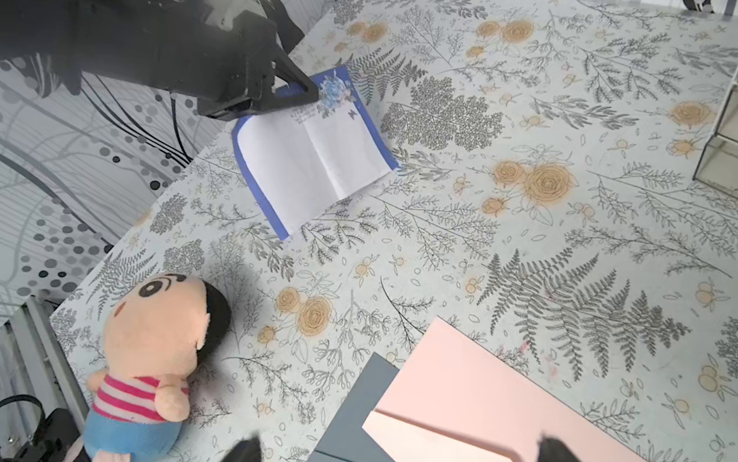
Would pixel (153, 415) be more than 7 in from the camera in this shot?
Yep.
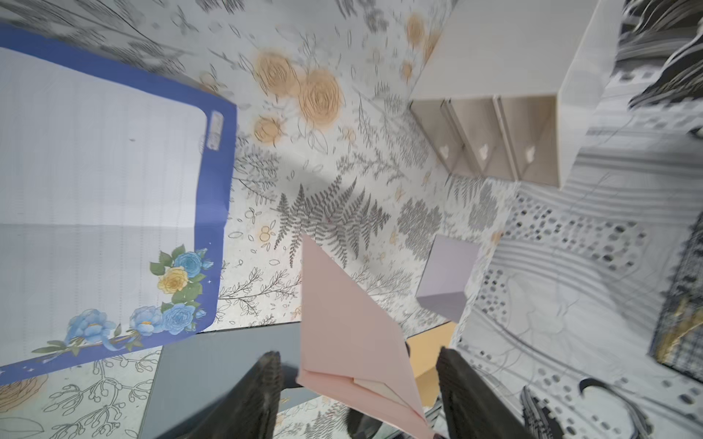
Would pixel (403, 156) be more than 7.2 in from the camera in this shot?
Yep.
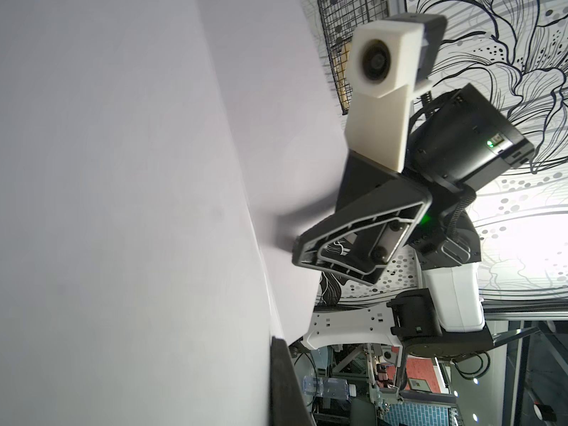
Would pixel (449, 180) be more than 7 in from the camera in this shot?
Yep.
